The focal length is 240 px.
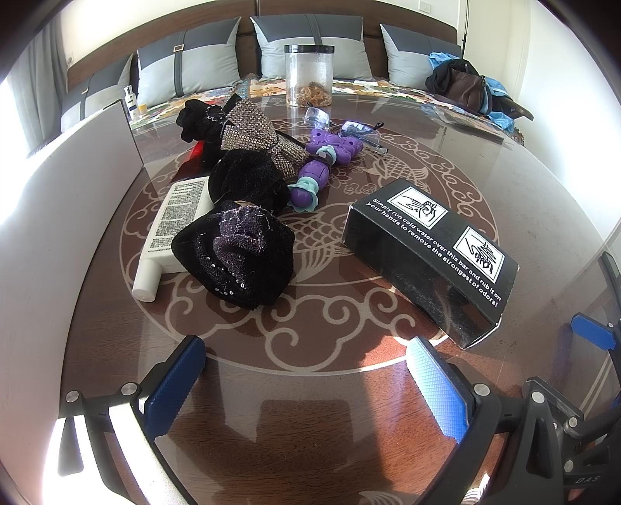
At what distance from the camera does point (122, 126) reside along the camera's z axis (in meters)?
0.171

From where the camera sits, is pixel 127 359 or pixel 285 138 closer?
pixel 127 359

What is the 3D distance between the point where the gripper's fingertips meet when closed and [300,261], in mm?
42

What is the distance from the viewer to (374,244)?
0.414 feet

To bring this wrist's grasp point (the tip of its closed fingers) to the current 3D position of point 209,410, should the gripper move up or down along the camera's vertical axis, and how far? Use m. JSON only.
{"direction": "down", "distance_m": 0.032}

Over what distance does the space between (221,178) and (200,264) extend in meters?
0.068

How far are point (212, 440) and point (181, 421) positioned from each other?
0.060 feet

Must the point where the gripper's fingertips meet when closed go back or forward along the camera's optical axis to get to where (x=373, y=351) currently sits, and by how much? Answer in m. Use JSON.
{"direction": "back", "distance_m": 0.019}

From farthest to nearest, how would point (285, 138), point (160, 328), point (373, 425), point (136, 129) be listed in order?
point (136, 129)
point (285, 138)
point (160, 328)
point (373, 425)

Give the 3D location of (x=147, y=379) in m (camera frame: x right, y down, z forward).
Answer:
(-0.060, 0.042, 0.070)

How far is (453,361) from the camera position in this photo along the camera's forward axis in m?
0.105

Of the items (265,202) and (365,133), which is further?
(365,133)

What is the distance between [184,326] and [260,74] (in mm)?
1257

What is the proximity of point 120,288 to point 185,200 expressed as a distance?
8.1cm

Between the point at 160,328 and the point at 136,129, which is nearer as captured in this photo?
the point at 160,328

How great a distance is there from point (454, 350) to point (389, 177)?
0.526 ft

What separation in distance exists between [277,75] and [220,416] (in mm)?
1221

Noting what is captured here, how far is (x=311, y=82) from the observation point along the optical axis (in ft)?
1.010

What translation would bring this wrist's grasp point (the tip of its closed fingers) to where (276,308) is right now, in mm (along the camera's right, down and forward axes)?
(-14, -14, -5)

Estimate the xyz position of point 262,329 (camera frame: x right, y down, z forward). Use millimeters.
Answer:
(-22, 31, 119)

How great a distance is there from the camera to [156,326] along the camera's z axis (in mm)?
117

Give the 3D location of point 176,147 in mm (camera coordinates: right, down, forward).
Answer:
(-173, -164, 258)

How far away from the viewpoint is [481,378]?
97 millimetres

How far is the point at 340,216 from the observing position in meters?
0.167

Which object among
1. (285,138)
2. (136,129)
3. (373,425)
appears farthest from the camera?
(136,129)

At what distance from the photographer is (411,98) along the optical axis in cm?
70.8

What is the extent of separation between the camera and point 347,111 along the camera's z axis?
1.066ft
